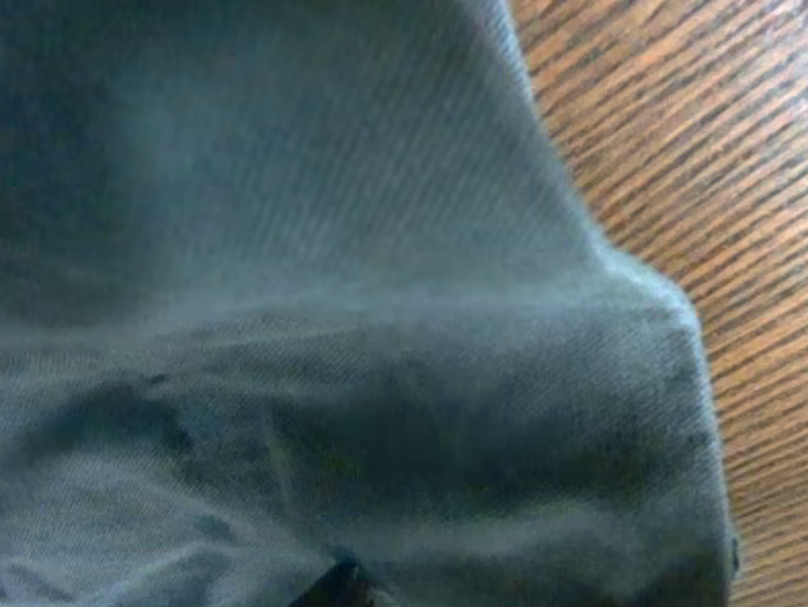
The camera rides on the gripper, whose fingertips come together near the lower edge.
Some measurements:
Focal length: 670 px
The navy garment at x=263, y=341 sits 2 inches from the gripper's fingertips.
